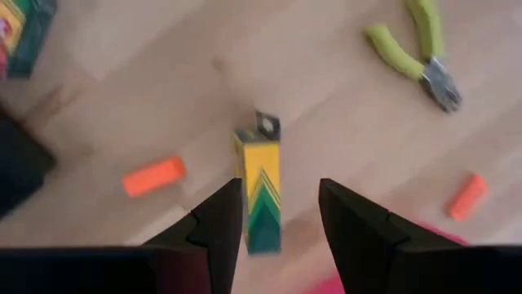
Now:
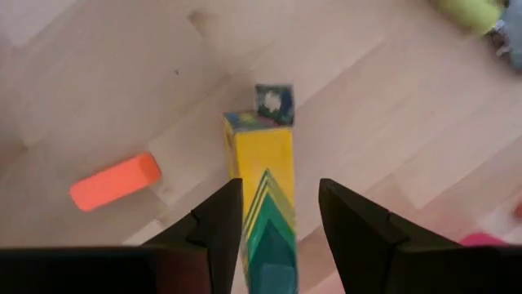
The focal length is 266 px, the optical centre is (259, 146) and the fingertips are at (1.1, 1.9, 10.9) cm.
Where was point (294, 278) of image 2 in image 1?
[279, 244]
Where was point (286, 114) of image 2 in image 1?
[276, 133]
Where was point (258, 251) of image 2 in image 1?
[256, 222]
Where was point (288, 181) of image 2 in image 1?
[276, 179]
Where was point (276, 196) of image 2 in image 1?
[269, 187]
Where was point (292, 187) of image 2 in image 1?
[278, 183]
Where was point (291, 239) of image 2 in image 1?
[278, 218]
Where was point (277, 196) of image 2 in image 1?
[270, 187]
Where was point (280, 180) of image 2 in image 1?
[271, 178]
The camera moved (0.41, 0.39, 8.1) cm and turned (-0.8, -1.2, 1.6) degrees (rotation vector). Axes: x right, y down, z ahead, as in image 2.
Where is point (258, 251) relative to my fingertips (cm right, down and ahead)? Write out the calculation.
In image 1: (256, 222)
Lens distortion: small
Corrected for the turn = (256, 222) rotated by (0.8, 1.2, -1.6) degrees = (264, 218)
Disparity in y = 218 - 251 = -33 px
Pixels from centre = 218 - 146 = 72 px
Depth = (focal length × move down - pixels from centre × move ahead) / disparity = (266 × 0.39 - 72 × 8.1) / (-33) = (103.74 - 583.2) / (-33) = -479.46 / (-33) = 14.5 cm
Right of the camera = (x - centre x) × depth / focal length = (258 - 259) × 14.5 / 266 = -0.1 cm
Down from the camera = (y - centre y) × depth / focal length = (251 - 146) × 14.5 / 266 = 5.7 cm
Offset = (right, down, depth) - fingertips = (-0.1, 5.7, 14.5) - (1.1, 1.9, 10.9) = (-1.2, 3.8, 3.6) cm
Between the fingers? no
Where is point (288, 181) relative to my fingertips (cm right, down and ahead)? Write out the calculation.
In image 1: (276, 179)
Lens distortion: small
Corrected for the turn = (276, 179) rotated by (0.8, 1.2, -1.6) degrees = (282, 175)
Disparity in x = 282 - 288 = -6 px, too small to triangulate
Estimated depth ≈ 13.5 cm
Right of the camera = (x - centre x) × depth / focal length = (288 - 259) × 13.5 / 266 = 1.5 cm
Down from the camera = (y - centre y) × depth / focal length = (181 - 146) × 13.5 / 266 = 1.8 cm
Offset = (right, down, depth) - fingertips = (1.5, 1.8, 13.5) - (1.1, 1.9, 10.9) = (0.4, -0.1, 2.6) cm
Between the fingers? no
